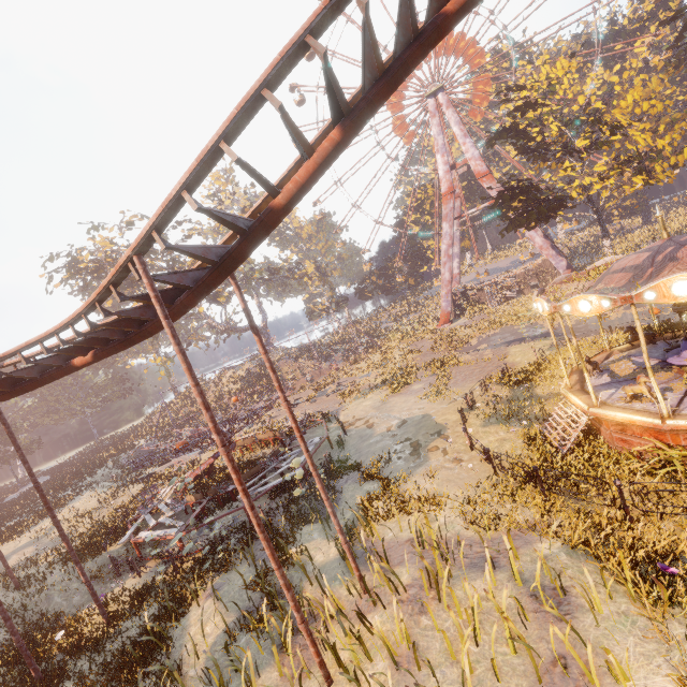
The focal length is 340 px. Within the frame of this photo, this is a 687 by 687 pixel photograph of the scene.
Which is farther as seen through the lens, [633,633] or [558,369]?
[558,369]

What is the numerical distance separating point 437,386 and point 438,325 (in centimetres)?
2428

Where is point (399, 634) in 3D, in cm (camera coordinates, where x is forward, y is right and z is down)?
(710, 117, 603)

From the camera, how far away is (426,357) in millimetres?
31953

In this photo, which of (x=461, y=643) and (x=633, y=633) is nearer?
(x=633, y=633)

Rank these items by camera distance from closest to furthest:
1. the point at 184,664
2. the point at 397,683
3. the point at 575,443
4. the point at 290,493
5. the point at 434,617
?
the point at 397,683, the point at 434,617, the point at 184,664, the point at 575,443, the point at 290,493

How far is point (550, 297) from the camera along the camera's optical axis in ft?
38.3

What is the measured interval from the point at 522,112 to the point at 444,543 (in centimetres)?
3062

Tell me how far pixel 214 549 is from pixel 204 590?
2.08 meters

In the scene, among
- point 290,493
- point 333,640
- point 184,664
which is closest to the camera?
point 333,640

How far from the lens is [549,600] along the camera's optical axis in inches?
275

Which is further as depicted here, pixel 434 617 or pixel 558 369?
pixel 558 369

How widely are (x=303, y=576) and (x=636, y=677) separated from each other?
8.50m

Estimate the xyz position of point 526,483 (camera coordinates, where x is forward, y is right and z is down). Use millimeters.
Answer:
(10695, 5699, 4362)

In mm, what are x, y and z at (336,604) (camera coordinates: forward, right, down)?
(8523, -173, 6486)

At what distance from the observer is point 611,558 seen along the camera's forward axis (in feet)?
23.2

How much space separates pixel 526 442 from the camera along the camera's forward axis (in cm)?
1259

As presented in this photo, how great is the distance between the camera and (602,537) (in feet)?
26.6

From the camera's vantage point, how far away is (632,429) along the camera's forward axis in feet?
34.0

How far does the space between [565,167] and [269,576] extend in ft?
99.9

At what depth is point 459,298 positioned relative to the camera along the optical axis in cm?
4731

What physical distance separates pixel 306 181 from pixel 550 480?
1012cm

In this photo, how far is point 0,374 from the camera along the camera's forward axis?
9.13 metres
